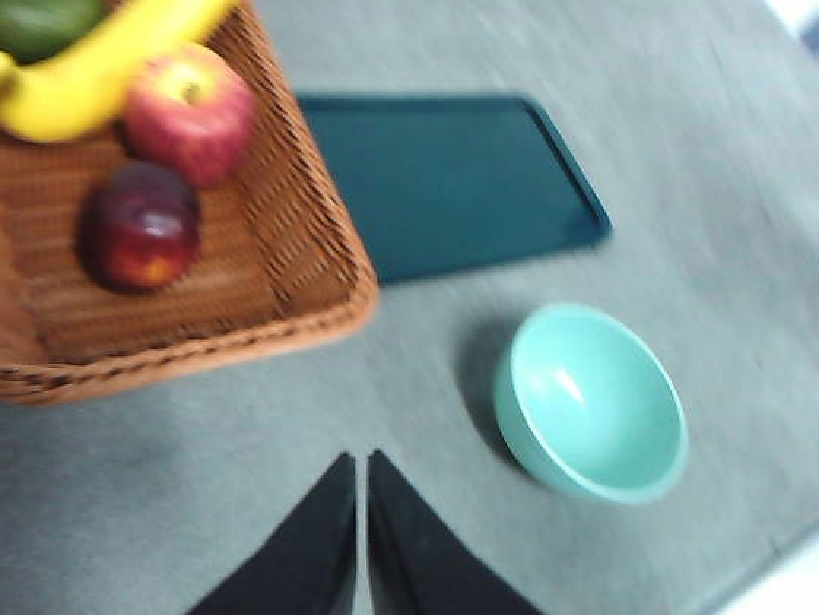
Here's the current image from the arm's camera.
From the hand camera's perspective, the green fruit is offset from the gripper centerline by 4in up.
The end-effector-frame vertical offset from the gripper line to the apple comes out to 2in up.
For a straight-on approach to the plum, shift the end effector 4in left and 0in up.
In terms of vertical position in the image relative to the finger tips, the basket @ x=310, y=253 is further up.
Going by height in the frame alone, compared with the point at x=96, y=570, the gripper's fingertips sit higher.
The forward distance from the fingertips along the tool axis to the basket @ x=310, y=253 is 10in.
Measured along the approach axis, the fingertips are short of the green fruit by 11in.
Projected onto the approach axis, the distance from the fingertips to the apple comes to 10in.
